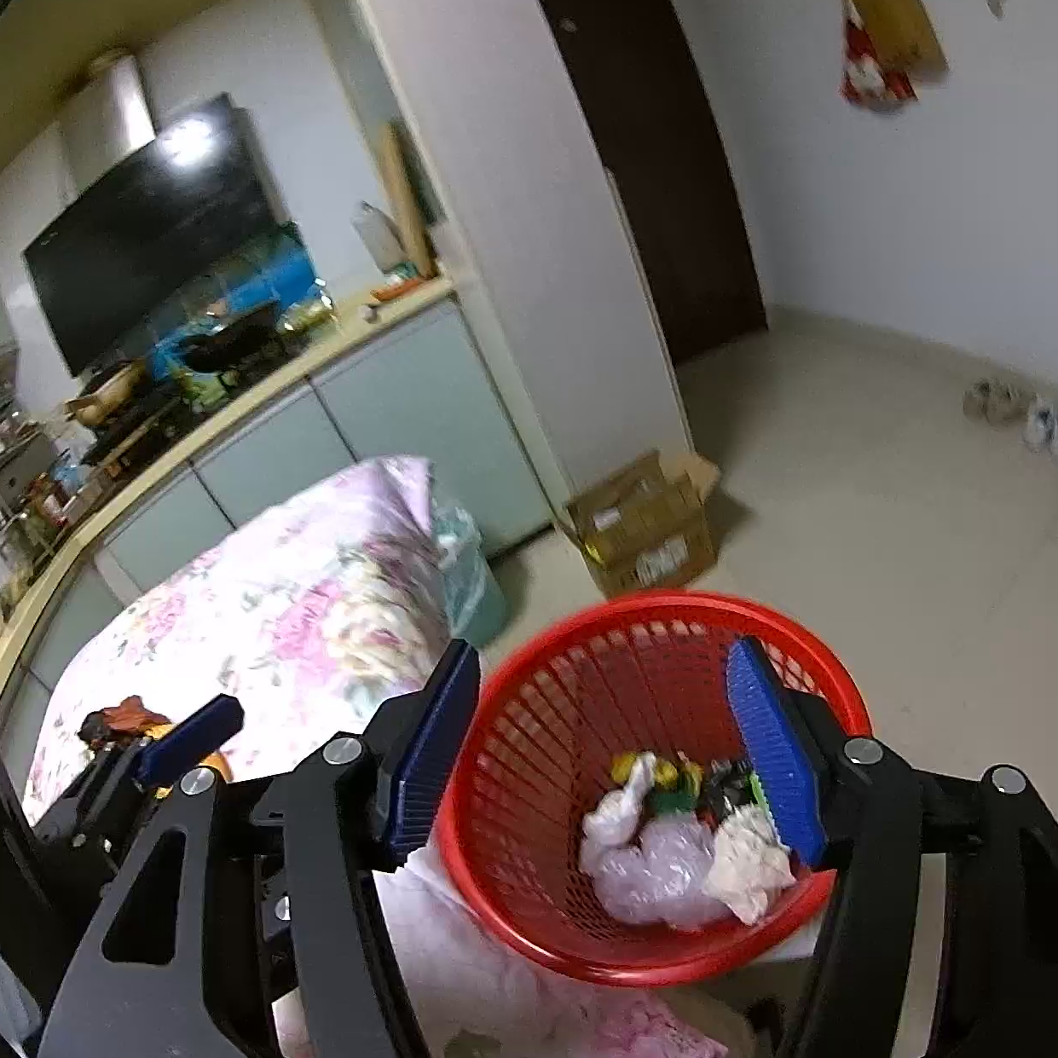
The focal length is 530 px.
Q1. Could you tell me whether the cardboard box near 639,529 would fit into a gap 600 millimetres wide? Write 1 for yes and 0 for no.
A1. 1

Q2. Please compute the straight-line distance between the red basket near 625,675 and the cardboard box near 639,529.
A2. 76.5 centimetres.

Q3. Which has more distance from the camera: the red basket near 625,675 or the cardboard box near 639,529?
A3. The cardboard box.

